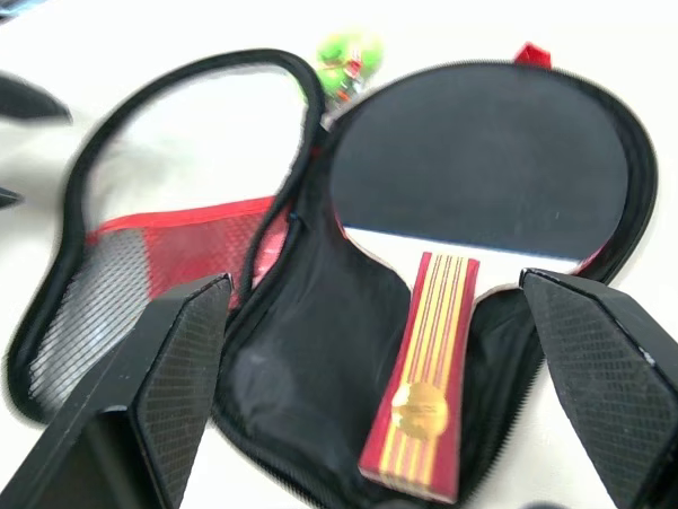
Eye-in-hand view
What distance is pixel 476,417 from the camera at? Measure in cm. Answer in JSON.
Answer: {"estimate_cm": 15.7}
Could you estimate how far pixel 454,343 is from the camera? Measure in cm. Answer in JSON.
Answer: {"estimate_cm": 15.8}
Which is at less depth: pixel 547,176 or pixel 399,398? Answer in JSON.
Answer: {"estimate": "pixel 399,398"}
Depth to pixel 234,265, please. Measure in cm. Answer in JSON.
Answer: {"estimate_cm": 22.2}
